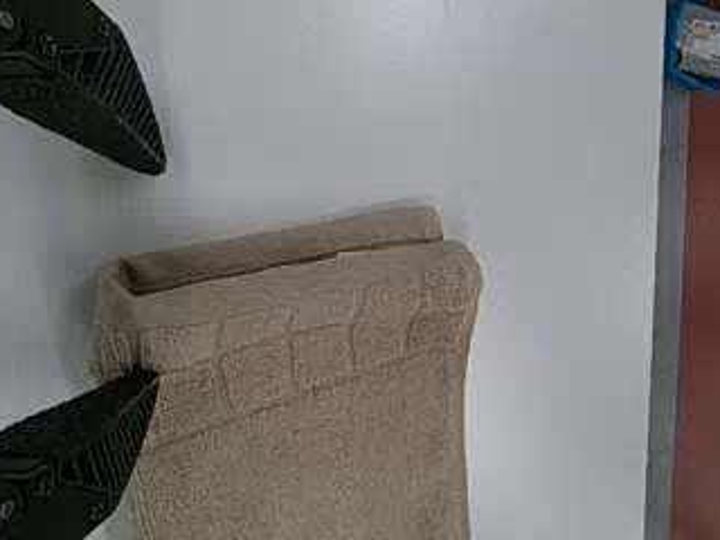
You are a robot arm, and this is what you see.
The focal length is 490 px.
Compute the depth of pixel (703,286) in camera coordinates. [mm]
1983
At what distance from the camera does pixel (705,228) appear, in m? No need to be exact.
1.92
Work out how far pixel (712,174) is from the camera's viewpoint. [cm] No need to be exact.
188
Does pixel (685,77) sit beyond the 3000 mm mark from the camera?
no
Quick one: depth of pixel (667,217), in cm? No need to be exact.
178
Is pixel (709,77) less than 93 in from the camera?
yes
